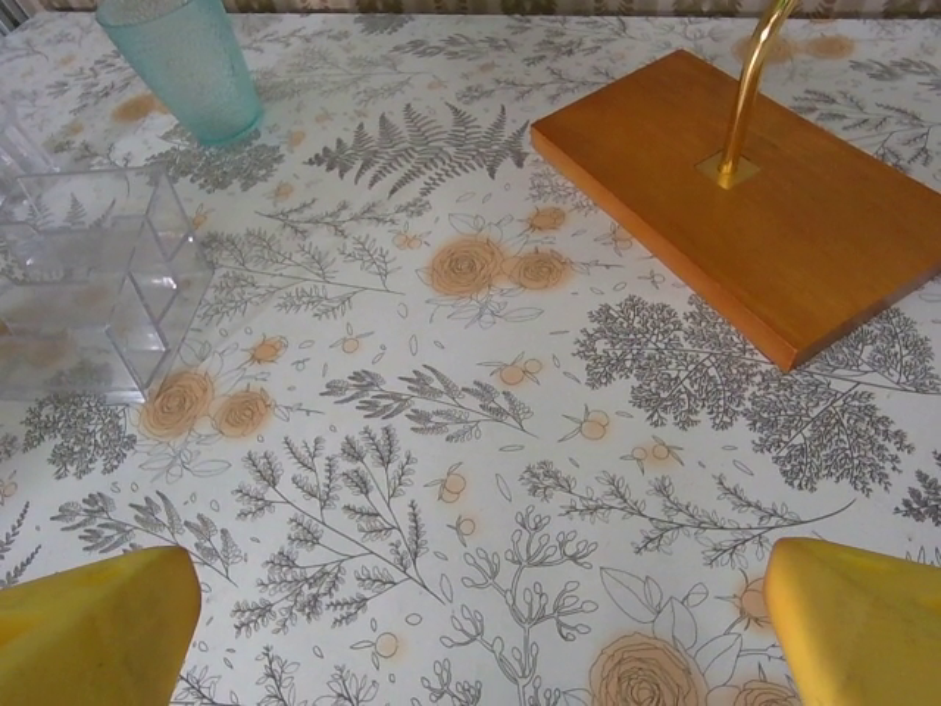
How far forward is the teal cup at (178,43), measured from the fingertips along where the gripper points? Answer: 34.2 cm
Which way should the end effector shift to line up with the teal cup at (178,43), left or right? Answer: left
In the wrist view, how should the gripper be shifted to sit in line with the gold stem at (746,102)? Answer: 13.2 cm to the right; 6.5 cm up
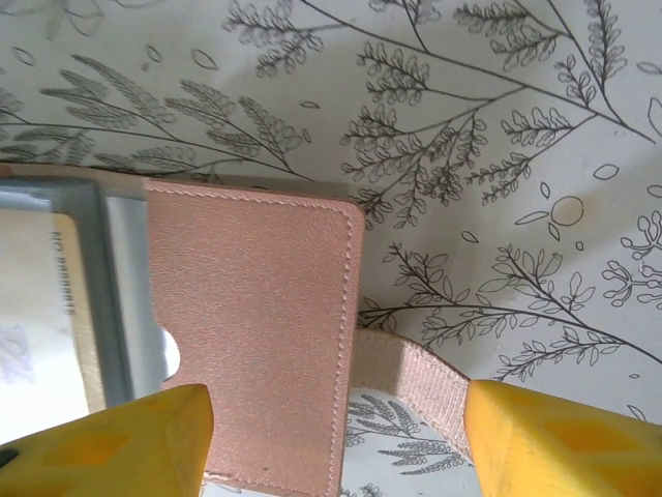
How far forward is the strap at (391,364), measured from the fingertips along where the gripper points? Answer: 3.3 cm
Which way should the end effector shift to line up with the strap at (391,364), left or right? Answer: right
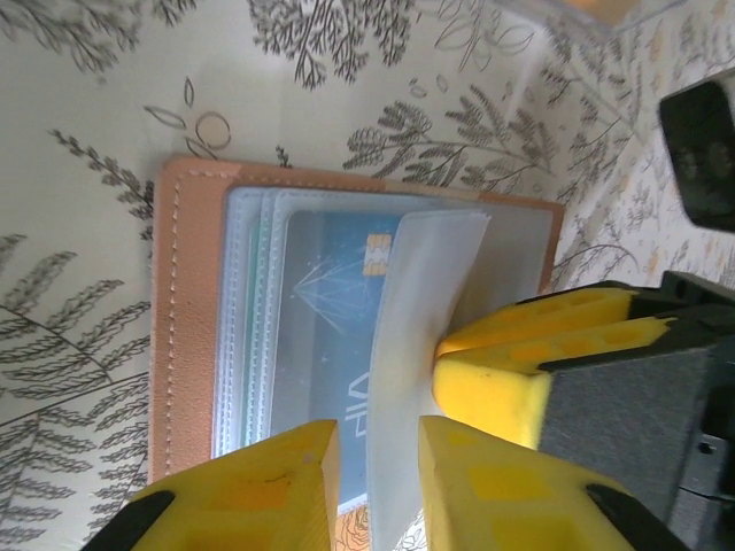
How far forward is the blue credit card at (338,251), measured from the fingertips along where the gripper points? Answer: 3.6 cm
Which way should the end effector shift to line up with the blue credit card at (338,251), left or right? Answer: left
